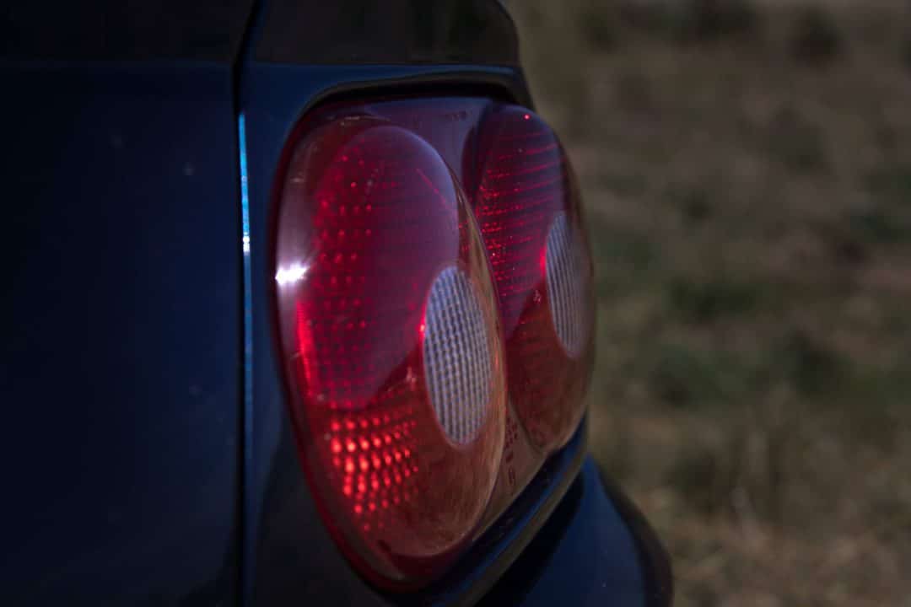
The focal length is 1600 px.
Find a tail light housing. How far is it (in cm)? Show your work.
Location: (428, 320)
Opposite edges: (417, 586), (434, 99)
Size in pixels = √((434 - 417)² + (586 - 99)²) = 487 px
Actual size ≈ 19.5 cm
Depth = focal length · actual size / size in pixels = 1600 · 19.5 / 487 = 64.1 cm
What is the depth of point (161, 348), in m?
0.57
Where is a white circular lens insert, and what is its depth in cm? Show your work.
Location: (456, 356)
Opposite edges: (451, 266), (464, 443)
Size in pixels = √((464 - 451)² + (443 - 266)²) = 177 px
Actual size ≈ 7.2 cm
Depth = focal length · actual size / size in pixels = 1600 · 7.2 / 177 = 65.1 cm
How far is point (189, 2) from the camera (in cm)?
59.1
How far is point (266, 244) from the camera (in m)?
0.59
